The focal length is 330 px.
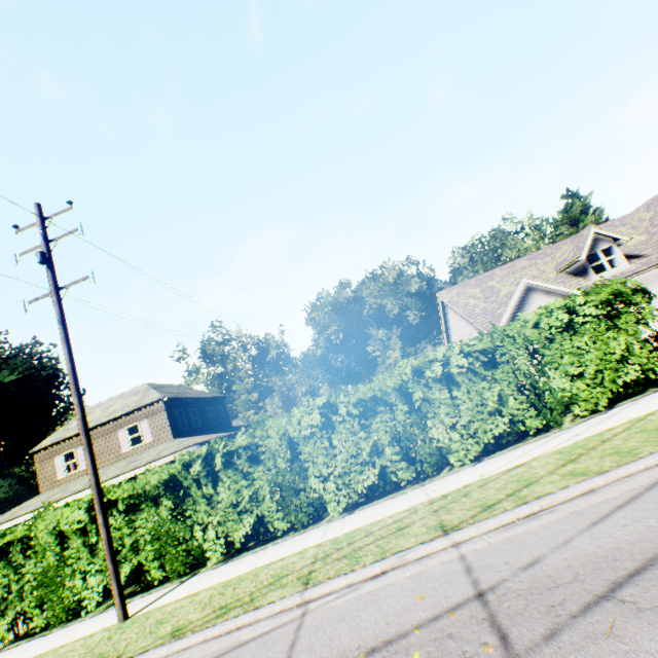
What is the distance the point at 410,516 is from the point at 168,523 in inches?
275

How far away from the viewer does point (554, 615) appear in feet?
11.3

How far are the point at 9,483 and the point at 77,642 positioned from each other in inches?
3941

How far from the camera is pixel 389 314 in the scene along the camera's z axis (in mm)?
64250

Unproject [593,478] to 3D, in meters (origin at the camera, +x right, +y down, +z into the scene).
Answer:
(4.49, 2.53, 5.57)

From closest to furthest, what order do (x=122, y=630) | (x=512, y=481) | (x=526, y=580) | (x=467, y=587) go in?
(x=526, y=580)
(x=467, y=587)
(x=512, y=481)
(x=122, y=630)

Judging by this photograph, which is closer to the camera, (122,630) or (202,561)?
(122,630)

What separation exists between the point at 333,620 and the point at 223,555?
21.9 ft

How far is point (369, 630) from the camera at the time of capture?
4320 mm

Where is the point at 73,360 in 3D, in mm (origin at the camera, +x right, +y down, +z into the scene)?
(-7214, 885, 9289)

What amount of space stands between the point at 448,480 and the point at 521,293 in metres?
15.2

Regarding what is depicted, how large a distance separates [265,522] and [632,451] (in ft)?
28.7

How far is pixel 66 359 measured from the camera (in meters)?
9.23

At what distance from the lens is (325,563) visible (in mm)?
6477

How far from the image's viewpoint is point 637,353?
8.98m

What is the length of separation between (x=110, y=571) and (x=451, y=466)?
9242 millimetres

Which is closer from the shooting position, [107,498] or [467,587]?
[467,587]

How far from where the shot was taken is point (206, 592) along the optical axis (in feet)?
24.5

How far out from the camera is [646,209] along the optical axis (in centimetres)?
2275

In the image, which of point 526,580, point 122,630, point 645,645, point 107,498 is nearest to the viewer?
point 645,645

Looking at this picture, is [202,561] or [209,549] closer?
[209,549]

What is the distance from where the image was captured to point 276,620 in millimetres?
5453

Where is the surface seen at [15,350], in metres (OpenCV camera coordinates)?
(-33.72, 2.27, 35.44)
